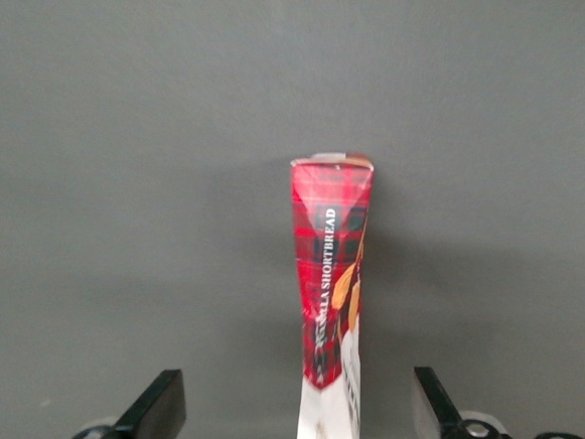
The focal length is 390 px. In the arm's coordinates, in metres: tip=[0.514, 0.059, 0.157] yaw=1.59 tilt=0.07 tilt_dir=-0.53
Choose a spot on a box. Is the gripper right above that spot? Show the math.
Box: at (333, 292)
Spot straight below the gripper: (303, 326)
Offset right in the image ≈ 0.015 m
Offset up in the image ≈ 0.020 m
Image right, in the arm's axes = (cos(yaw), sin(yaw)) = (cos(1.59), sin(1.59)) = (-0.019, 1.000)
Image up, in the arm's axes = (-sin(yaw), cos(yaw)) = (-1.000, -0.019)
Move = offset right · image right + offset up · image up = 0.015 · (-0.019, 1.000) + 0.020 · (-1.000, -0.019) = (-0.020, 0.015) m
New position = tip + move = (0.514, 0.059) + (-0.020, 0.015) = (0.494, 0.074) m
Length of the move = √((-0.020)² + 0.015²) = 0.025 m
Lined up (within 0.02 m)? 0.025 ≥ 0.02, so no
